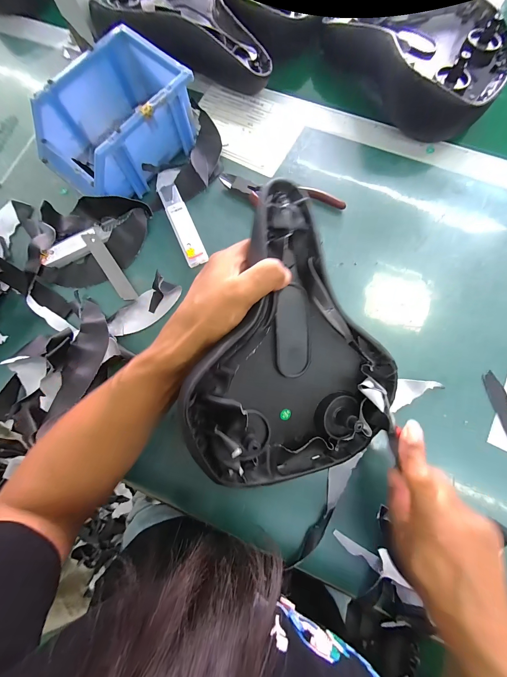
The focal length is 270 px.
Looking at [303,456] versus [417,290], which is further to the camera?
[417,290]

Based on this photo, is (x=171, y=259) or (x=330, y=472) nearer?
(x=330, y=472)

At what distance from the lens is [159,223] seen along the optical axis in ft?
1.15

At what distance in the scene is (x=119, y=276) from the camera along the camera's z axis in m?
0.33

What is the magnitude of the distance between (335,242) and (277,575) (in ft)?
1.08

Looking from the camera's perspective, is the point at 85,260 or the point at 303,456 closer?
the point at 303,456

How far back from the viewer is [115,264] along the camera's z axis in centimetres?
33.1

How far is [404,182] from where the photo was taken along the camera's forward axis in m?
0.35

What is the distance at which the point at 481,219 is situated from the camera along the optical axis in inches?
13.16

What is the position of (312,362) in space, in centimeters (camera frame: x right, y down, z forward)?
(5.0, 2.1, 23.0)

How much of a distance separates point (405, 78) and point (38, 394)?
1.787 ft

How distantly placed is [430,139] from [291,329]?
0.36 metres

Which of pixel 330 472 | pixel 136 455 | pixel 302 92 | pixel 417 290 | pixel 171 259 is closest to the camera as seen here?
pixel 136 455

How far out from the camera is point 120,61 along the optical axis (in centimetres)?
33.5

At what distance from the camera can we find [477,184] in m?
0.34

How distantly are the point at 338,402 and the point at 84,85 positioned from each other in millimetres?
467

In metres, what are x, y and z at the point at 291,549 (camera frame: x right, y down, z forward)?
(0.036, 0.205, 0.262)

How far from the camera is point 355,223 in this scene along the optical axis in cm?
33.8

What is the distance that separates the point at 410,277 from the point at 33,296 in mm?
449

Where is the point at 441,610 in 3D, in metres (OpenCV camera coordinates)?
(0.125, 0.181, 0.180)

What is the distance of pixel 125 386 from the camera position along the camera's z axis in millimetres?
211

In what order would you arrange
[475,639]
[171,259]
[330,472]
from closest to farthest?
[475,639] → [330,472] → [171,259]

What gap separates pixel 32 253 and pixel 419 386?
1.558 ft
